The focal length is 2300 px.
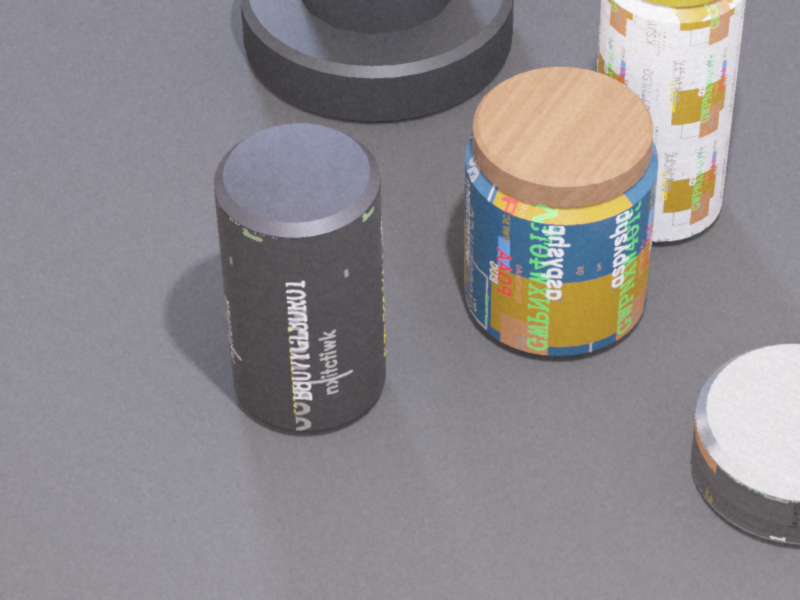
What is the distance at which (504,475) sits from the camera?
0.953m

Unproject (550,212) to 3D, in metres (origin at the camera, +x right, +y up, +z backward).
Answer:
(0.061, 0.036, -0.936)

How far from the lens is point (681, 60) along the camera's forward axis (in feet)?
3.165

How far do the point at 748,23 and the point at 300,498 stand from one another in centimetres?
37.5

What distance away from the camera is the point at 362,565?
0.922 m

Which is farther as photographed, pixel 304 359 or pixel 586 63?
pixel 586 63

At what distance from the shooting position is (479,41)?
3.608 feet

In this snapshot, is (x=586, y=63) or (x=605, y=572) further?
(x=586, y=63)

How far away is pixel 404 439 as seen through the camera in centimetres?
96.8

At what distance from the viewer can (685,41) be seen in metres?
0.957

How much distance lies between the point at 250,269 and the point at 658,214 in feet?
0.707

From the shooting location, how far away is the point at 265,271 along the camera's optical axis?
901mm

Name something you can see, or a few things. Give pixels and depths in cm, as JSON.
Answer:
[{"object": "can", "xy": [303, 275], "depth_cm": 90.0}]

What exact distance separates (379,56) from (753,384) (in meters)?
0.262

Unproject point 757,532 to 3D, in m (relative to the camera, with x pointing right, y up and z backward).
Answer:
(0.144, -0.093, -0.923)

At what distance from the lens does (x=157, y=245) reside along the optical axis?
3.452 ft

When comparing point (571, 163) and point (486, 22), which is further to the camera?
point (486, 22)

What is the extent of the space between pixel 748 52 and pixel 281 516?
0.367 meters
